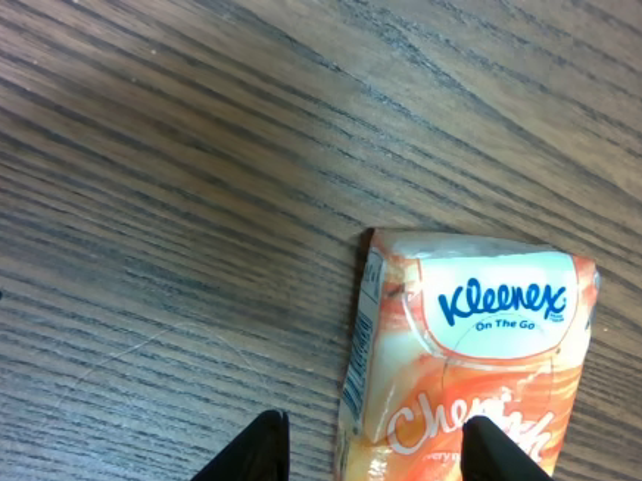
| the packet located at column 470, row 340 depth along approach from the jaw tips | 20mm |
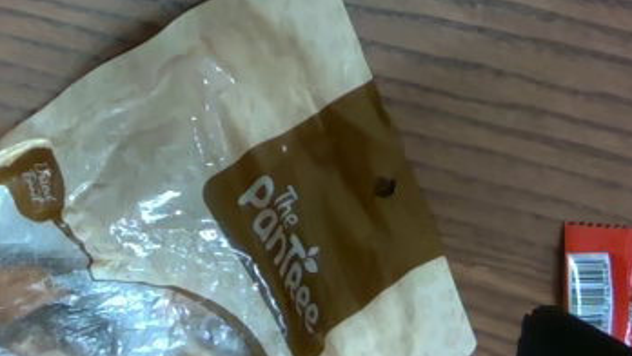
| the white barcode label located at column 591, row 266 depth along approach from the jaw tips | 88mm |
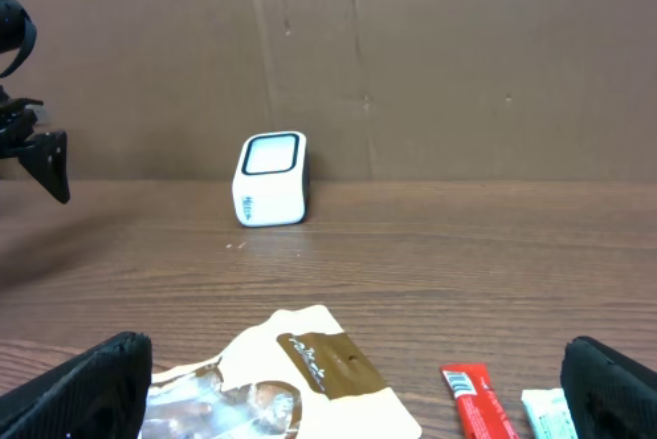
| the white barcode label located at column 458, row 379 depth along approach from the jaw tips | 151mm |
